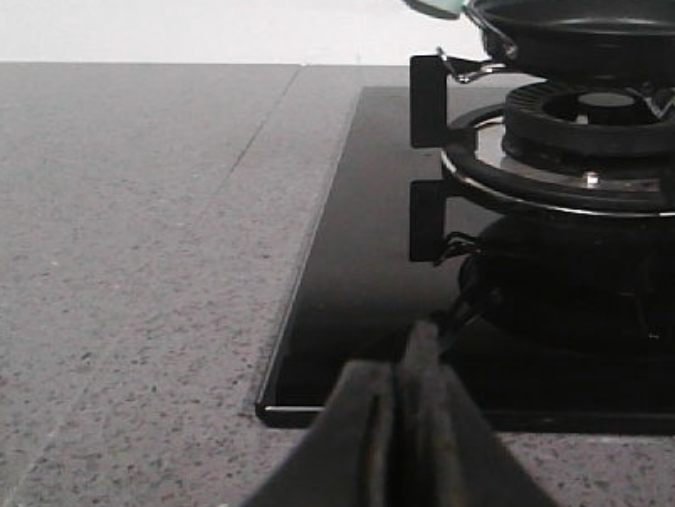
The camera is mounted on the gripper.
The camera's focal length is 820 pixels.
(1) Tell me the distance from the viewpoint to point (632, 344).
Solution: Somewhere near 282 millimetres.
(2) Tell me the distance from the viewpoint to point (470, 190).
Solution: Somewhere near 413 millimetres.
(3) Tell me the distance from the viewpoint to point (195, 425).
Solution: Somewhere near 257 millimetres.
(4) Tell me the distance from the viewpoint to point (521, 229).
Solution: Somewhere near 370 millimetres.
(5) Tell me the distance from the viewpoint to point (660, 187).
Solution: Somewhere near 375 millimetres.
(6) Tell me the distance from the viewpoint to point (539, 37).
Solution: Somewhere near 356 millimetres.
